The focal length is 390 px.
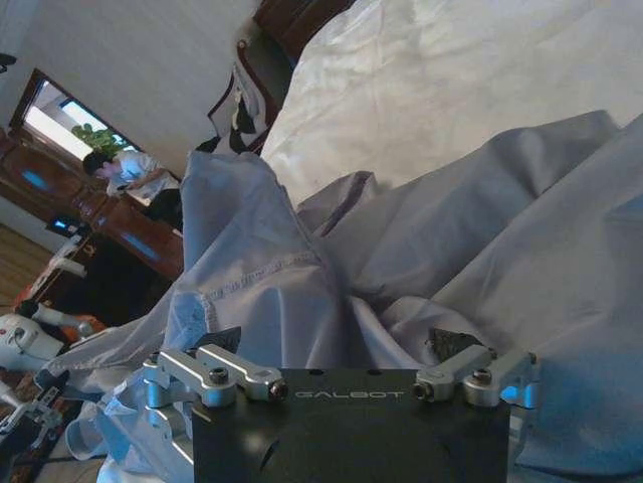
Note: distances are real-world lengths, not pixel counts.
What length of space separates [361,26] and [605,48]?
902mm

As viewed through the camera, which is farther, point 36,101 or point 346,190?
point 36,101

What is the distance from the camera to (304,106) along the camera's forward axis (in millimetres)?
995

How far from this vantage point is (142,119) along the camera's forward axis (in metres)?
4.11

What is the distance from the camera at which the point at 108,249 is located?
3.31 meters

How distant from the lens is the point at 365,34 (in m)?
1.01

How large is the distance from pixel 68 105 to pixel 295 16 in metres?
2.89

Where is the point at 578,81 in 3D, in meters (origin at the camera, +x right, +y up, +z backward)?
(0.227, 0.142, -0.338)

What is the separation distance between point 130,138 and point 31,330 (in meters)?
2.70

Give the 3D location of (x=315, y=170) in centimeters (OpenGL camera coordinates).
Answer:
(-0.1, 12.3, -65.6)

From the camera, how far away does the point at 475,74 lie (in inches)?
18.68

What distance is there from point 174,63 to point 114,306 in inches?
89.42

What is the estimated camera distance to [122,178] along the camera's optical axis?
359.2 cm

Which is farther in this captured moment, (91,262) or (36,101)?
(36,101)

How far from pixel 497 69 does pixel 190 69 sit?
3.81 metres

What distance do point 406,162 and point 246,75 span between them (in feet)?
9.12

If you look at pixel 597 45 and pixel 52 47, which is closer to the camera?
pixel 597 45

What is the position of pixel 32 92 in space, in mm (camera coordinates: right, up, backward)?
(-2952, 1587, -4053)

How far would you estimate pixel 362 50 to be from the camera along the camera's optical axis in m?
0.90

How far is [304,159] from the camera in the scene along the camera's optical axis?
28.03 inches

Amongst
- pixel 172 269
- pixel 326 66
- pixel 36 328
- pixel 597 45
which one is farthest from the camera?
pixel 36 328

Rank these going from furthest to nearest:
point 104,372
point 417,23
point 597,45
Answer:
point 417,23 > point 104,372 > point 597,45

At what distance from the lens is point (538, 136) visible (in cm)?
25.2
